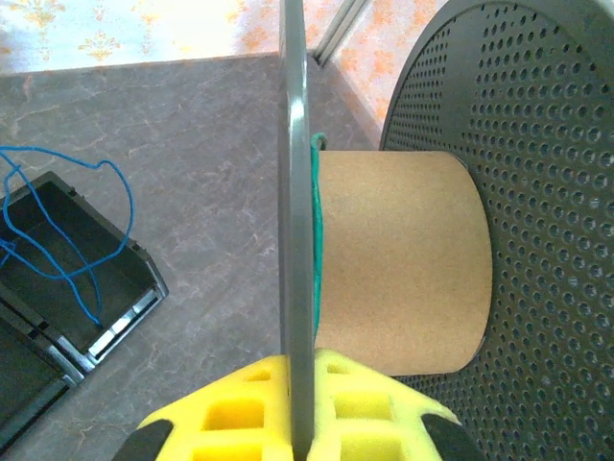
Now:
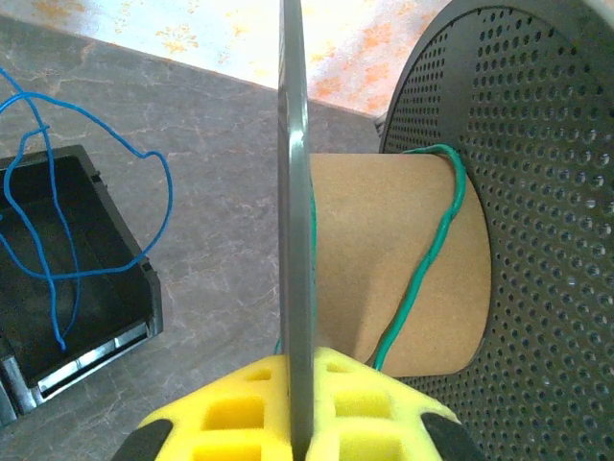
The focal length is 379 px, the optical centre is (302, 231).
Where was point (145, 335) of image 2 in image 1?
[156, 299]
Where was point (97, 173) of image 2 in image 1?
[72, 189]
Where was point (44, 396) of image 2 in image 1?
[97, 358]
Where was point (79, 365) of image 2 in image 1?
[113, 332]
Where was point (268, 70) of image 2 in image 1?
[192, 44]
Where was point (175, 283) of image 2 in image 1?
[169, 255]
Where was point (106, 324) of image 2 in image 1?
[124, 296]
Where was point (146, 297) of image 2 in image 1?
[145, 270]
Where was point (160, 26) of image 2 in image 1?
[79, 40]
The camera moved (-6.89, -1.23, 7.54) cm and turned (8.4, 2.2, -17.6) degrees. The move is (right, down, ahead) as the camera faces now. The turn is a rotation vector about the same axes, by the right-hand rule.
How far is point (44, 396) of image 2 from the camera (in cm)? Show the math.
Match in image 1: (97, 358)
Lens distortion: small
Without the rotation = (97, 358) rotated by (-8.4, -2.2, 17.6) degrees = (27, 349)
Disparity in y = 349 − 396 = -47 px
Pixels from centre = 349 − 231 = 118 px
Depth = (focal length × move down − pixels from centre × move ahead) ÷ disparity = (379 × (-1.23) − 118 × 7.54) ÷ (-47) = (-466.17 − 889.72) ÷ (-47) = -1355.89 ÷ (-47) = 28.8 cm
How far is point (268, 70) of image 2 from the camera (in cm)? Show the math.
Match in image 1: (192, 44)
Lens distortion: small
Without the rotation = (192, 44) rotated by (-8.4, -2.2, 17.6) degrees = (234, 82)
Disparity in x = 234 − 268 = -34 px
Pixels from centre = 234 − 302 = -68 px
Depth = (focal length × move right − pixels from centre × move ahead) ÷ disparity = (379 × (-6.89) − (-68) × 7.54) ÷ (-34) = (-2611.31 − (-512.72)) ÷ (-34) = -2098.59 ÷ (-34) = 61.7 cm
